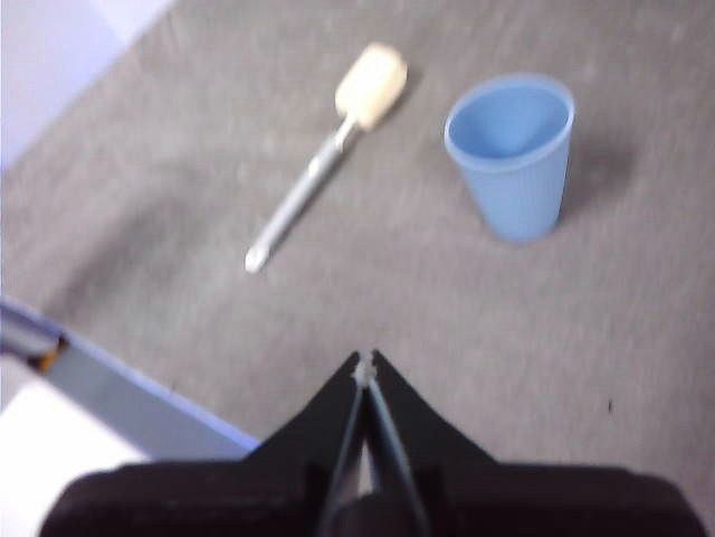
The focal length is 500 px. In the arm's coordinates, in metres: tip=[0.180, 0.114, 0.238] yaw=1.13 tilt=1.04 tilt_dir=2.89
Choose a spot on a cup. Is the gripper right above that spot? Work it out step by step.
Cup: at (507, 131)
Where the gripper would land: (474, 524)
Gap right in the picture ≈ 0.065 m
Gap up in the picture ≈ 0.245 m
Picture right, in the arm's axes = (cos(yaw), sin(yaw)) = (cos(1.13), sin(1.13)) = (0.427, 0.904)
Picture up, in the arm's axes = (-sin(yaw), cos(yaw)) = (-0.904, 0.427)
Move = gap right * picture right + gap up * picture up = 0.065 * (0.427, 0.904) + 0.245 * (-0.904, 0.427) = (-0.194, 0.163) m
Target = tip + move = (0.180, 0.114) + (-0.194, 0.163) = (-0.014, 0.277) m
Length of the move = sqrt((-0.194)^2 + 0.163^2) = 0.253 m
Lined up (within 0.02 m)? 0.253 >= 0.02, so no
